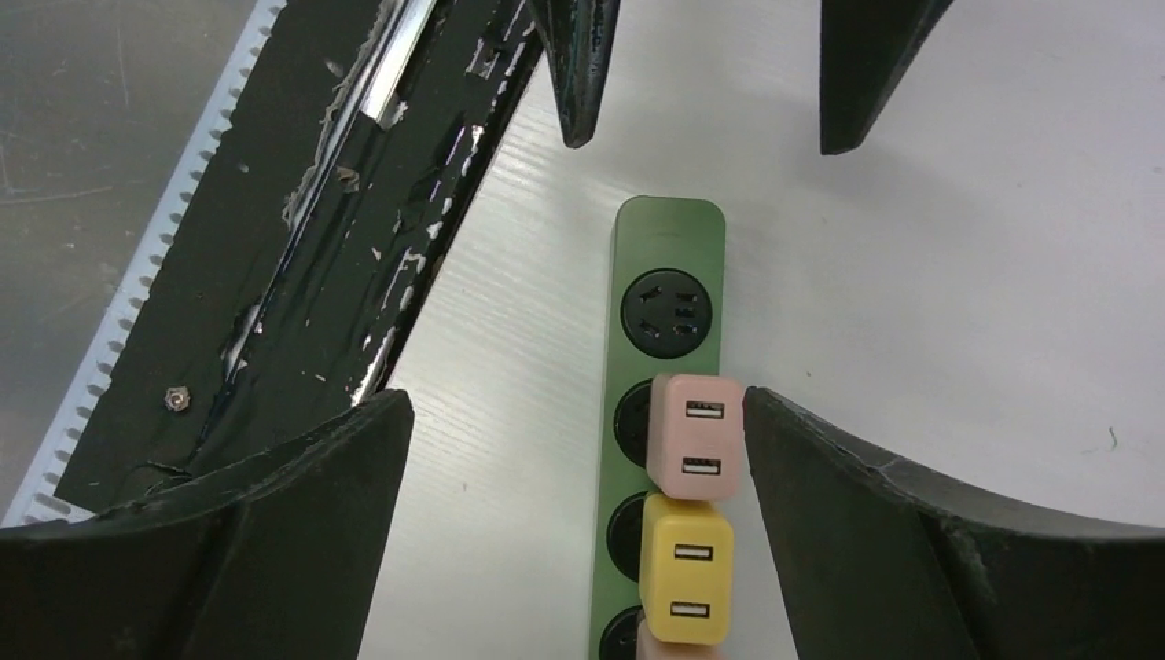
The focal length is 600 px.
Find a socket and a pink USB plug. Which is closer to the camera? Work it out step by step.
Socket: at (665, 310), depth ≈ 23.9 cm
Pink USB plug: at (697, 402), depth ≈ 19.3 cm
Depths: 19.3 < 23.9
Closer: pink USB plug
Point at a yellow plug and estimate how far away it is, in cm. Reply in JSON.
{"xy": [686, 556], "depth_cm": 18.9}
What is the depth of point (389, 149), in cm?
27.7
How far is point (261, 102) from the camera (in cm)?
27.7
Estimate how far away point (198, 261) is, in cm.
27.2
